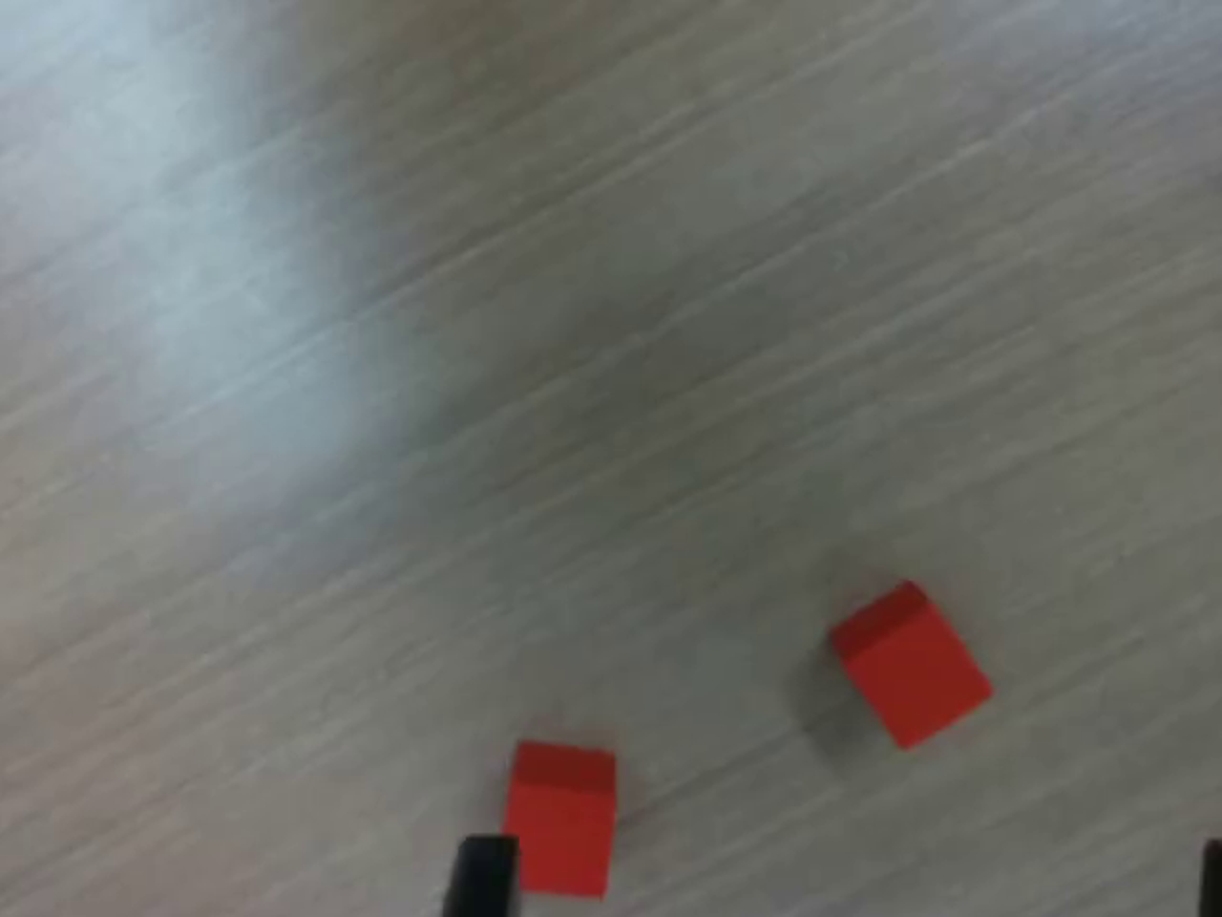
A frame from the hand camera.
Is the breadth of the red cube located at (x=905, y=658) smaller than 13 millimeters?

nope

